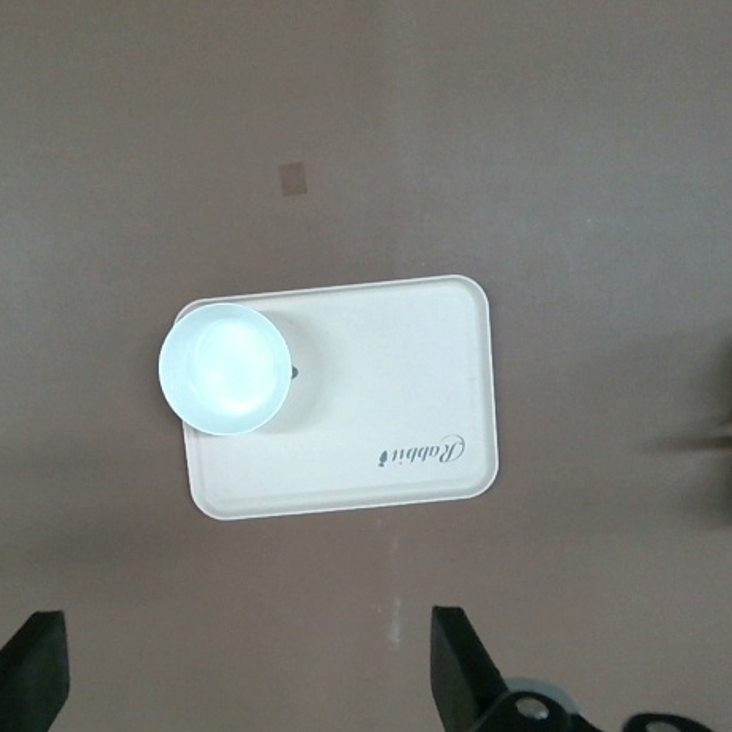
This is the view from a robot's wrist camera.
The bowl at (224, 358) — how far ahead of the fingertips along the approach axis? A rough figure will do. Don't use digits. Seventeen inches
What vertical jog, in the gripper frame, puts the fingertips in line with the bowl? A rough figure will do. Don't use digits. Up: two inches
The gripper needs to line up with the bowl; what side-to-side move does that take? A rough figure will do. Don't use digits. Left: two inches
